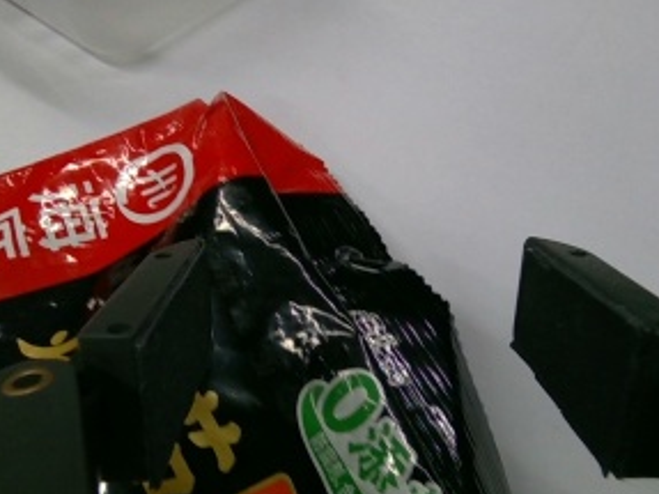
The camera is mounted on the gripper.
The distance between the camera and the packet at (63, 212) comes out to 14 centimetres.
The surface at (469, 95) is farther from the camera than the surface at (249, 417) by 10 centimetres.
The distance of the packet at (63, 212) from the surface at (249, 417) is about 8 centimetres.
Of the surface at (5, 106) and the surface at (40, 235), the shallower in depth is the surface at (40, 235).
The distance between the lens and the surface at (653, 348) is 7 centimetres.
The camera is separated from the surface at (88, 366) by 6 centimetres.
